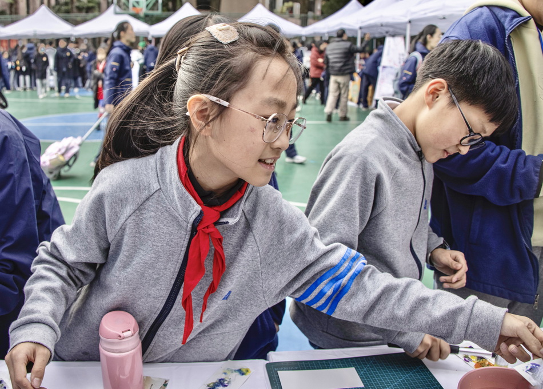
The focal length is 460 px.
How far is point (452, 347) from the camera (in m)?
1.241
